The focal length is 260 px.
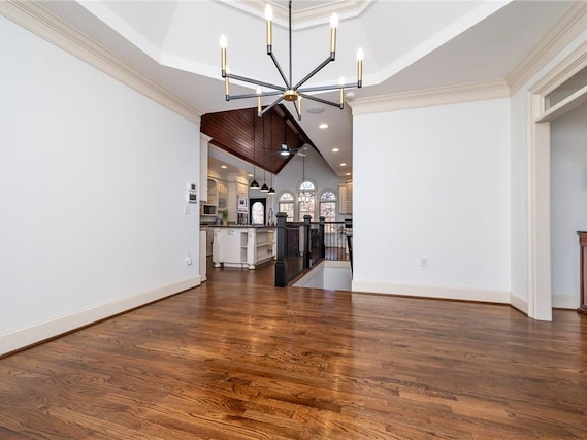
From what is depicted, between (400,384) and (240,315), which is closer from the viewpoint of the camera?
(400,384)

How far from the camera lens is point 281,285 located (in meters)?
4.06

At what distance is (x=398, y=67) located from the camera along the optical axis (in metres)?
2.95

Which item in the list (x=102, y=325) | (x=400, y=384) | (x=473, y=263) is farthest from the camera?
(x=473, y=263)

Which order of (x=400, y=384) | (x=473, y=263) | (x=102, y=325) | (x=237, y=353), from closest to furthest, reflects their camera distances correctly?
(x=400, y=384), (x=237, y=353), (x=102, y=325), (x=473, y=263)

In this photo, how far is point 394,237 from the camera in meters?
3.59

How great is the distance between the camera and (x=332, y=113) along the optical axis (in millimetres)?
4205

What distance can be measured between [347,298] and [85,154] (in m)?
3.33

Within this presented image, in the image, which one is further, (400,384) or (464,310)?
(464,310)

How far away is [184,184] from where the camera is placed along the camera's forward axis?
3907 millimetres

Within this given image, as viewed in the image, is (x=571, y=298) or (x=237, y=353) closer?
(x=237, y=353)

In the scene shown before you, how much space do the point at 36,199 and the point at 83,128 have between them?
80 cm

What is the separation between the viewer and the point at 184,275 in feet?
12.7

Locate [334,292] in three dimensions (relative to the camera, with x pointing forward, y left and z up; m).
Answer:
(3.73, -0.59, -1.04)

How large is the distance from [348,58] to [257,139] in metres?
4.03

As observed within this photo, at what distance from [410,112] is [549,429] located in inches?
132

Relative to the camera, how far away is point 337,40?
2973 mm

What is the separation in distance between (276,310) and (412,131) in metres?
2.91

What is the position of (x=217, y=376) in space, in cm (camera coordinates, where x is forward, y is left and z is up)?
(167, 49, -101)

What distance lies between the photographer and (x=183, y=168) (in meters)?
3.86

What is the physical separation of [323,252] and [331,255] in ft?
2.02

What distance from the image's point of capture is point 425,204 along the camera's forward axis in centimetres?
347

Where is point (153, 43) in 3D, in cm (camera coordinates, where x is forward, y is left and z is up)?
(274, 148, 185)
